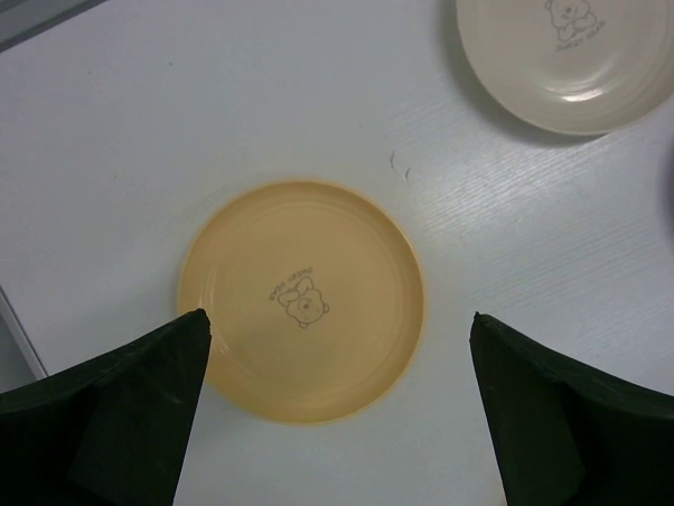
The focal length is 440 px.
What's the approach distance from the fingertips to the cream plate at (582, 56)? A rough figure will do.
276mm
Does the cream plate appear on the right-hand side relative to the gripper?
yep
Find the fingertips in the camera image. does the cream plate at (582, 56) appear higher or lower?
higher
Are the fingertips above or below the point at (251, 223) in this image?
below
